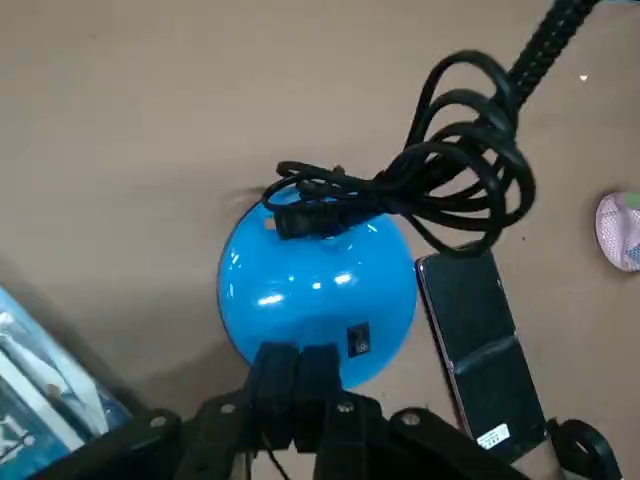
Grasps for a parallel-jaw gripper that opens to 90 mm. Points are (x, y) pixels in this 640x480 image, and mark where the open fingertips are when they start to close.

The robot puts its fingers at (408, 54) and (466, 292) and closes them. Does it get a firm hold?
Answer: Yes

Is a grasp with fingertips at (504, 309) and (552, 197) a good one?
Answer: No

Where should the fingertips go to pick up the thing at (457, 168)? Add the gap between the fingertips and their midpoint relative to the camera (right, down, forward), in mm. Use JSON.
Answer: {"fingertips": [[403, 220], [468, 112]], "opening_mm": 52, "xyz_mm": [38, -27, 129]}

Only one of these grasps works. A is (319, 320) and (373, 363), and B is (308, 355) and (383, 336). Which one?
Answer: B

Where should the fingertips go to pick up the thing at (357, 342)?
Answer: [[317, 347], [373, 329]]

